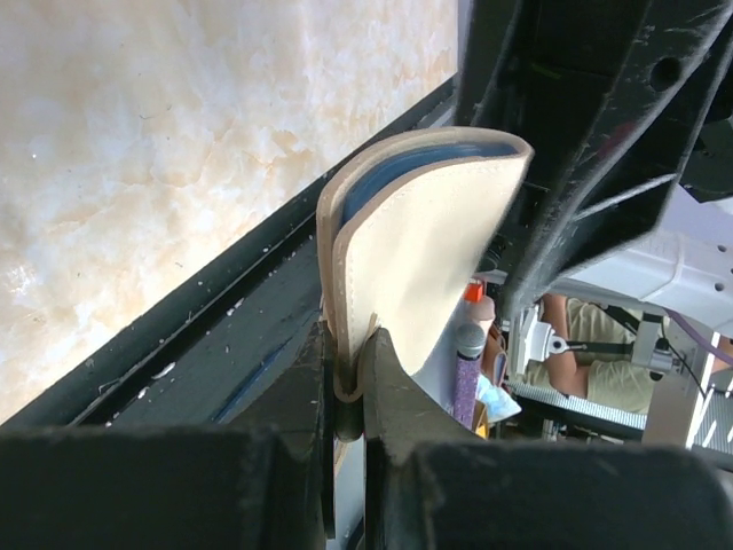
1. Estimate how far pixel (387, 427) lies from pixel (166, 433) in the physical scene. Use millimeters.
Somewhere around 47 mm.
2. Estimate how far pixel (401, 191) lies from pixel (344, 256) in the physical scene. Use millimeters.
Somewhere around 22 mm.
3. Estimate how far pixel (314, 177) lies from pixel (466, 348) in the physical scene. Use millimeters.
Somewhere around 535 mm.
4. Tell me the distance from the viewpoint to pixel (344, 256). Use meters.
Depth: 0.107 m.
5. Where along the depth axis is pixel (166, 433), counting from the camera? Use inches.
About 1.3 in.
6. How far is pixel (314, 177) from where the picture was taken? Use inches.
15.3 in from the camera.
